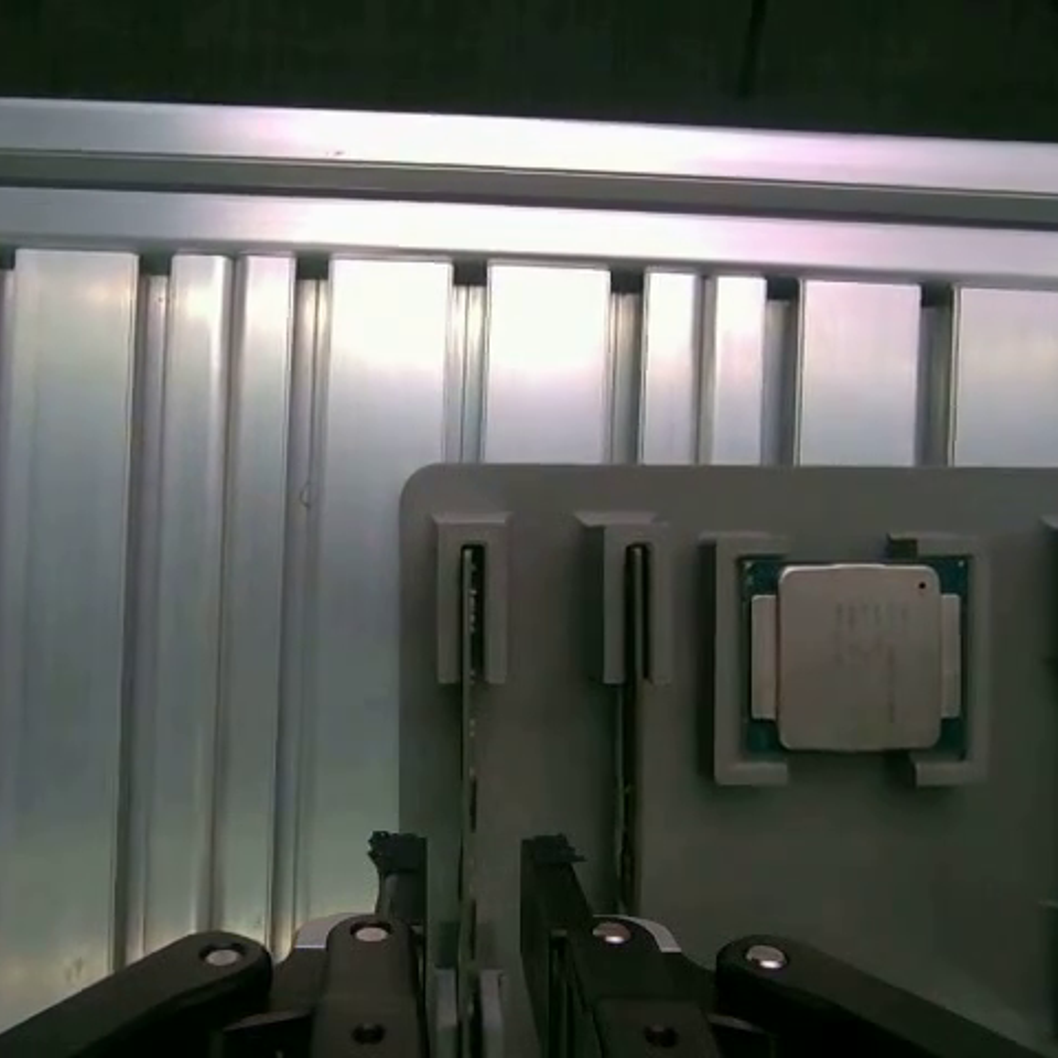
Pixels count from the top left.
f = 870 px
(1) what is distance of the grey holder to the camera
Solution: 212 millimetres
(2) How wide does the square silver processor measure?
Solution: 39 millimetres
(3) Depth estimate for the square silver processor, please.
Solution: 198 millimetres
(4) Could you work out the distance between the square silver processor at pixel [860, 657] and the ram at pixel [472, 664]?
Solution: 89 millimetres
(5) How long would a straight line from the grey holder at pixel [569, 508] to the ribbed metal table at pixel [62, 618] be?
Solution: 130 millimetres
